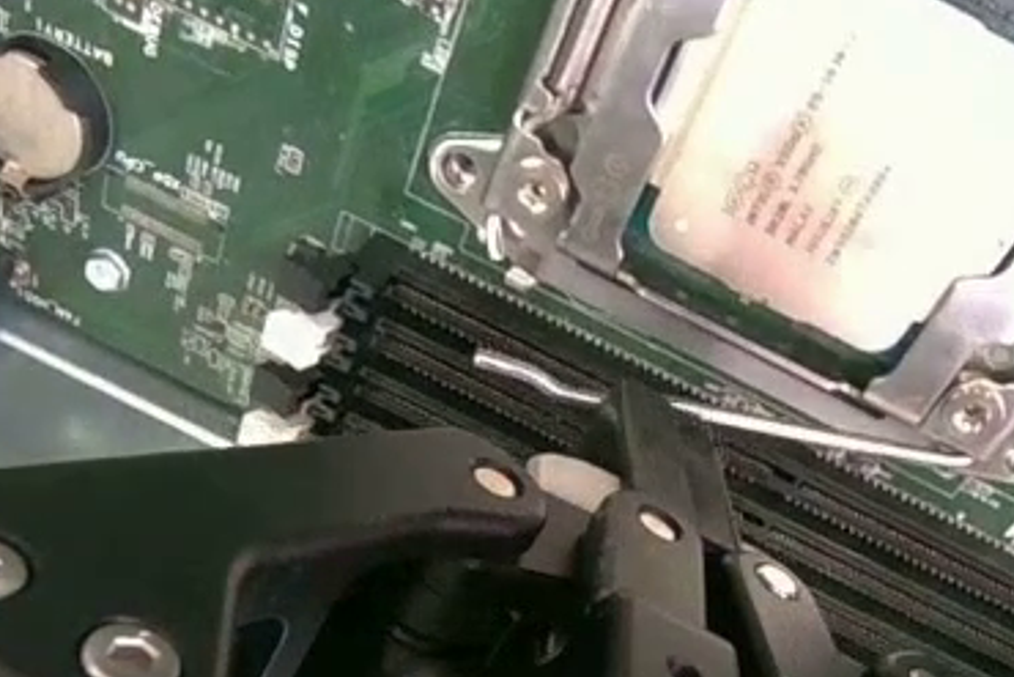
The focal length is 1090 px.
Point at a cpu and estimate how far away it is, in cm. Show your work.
Pixel: (872, 138)
Edges: (774, 311), (947, 3)
Span in pixels = sqrt((947 - 774)**2 + (311 - 3)**2) = 353 px
Actual span ~ 4.4 cm
Depth = focal length * actual span / span in pixels = 1090 * 4.4 / 353 = 13.6 cm
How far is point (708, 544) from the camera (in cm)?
13.2
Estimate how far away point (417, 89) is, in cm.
15.6
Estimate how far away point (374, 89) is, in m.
0.16
